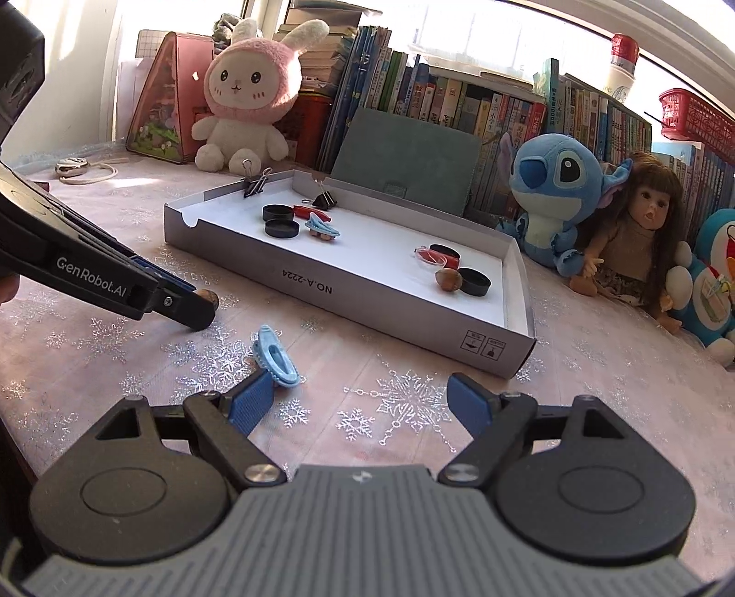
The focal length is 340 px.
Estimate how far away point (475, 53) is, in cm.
64.4
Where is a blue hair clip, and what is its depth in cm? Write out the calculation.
Position in the image: (269, 353)
Opposite edges: (260, 367), (285, 352)
Size in the image = √((285 - 260)² + (367 - 352)²) = 29 px
Physical size ≈ 1.5 cm
Depth = focal length × physical size / size in the image = 340 × 1.5 / 29 = 17.6 cm
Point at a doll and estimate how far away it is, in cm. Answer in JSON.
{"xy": [629, 241], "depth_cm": 37.6}
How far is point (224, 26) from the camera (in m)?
0.562
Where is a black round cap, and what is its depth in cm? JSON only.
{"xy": [279, 228], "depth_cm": 32.1}
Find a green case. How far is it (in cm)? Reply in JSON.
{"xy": [422, 162], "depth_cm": 49.6}
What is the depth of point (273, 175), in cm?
39.3
